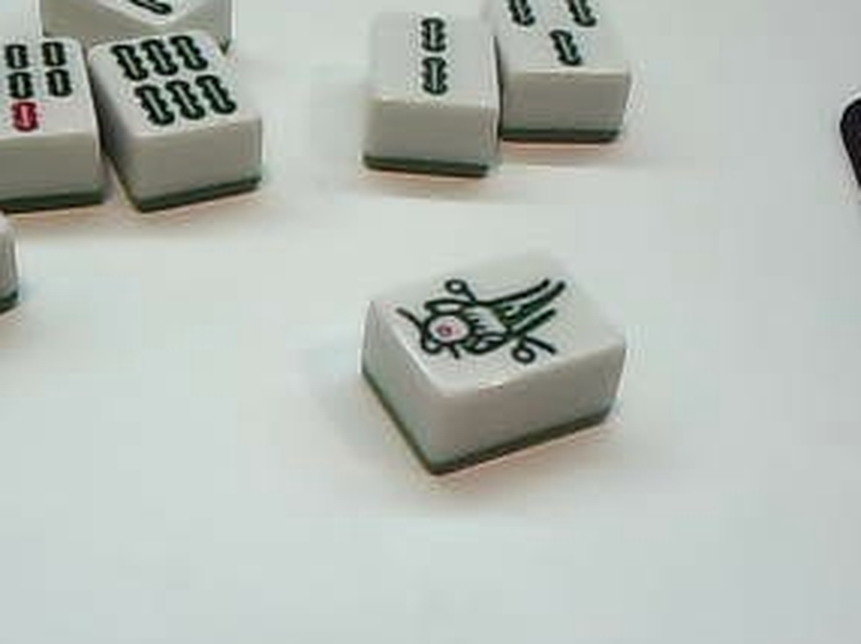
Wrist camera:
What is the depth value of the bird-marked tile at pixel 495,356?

I'd estimate 264 mm.

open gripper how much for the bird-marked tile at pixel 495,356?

About 48 mm across.

